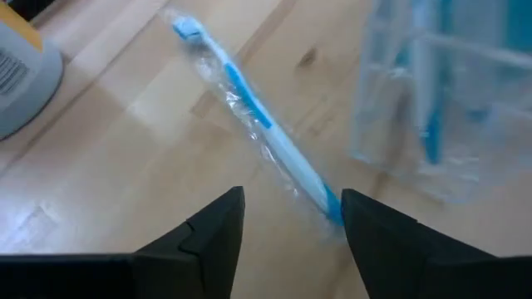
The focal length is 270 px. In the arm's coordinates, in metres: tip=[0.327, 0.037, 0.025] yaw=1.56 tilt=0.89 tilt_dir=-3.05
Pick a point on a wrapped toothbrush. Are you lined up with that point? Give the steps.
Wrapped toothbrush: pixel (253, 124)
Spot straight below the gripper: (295, 216)
Error right in the image ~ -0.022 m
Error up in the image ~ 0.055 m
Image right, in the arm's axes = (cos(yaw), sin(yaw)) = (cos(1.56), sin(1.56)) = (0.011, 1.000)
Image up, in the arm's axes = (-sin(yaw), cos(yaw)) = (-1.000, 0.011)
Move = error right * image right + error up * image up = -0.022 * (0.011, 1.000) + 0.055 * (-1.000, 0.011) = (-0.055, -0.021) m
New position = tip + move = (0.327, 0.037) + (-0.055, -0.021) = (0.272, 0.016) m
Length of the move = sqrt((-0.055)**2 + (-0.021)**2) = 0.059 m
Lined up (within 0.02 m)? 0.059 >= 0.02, so no
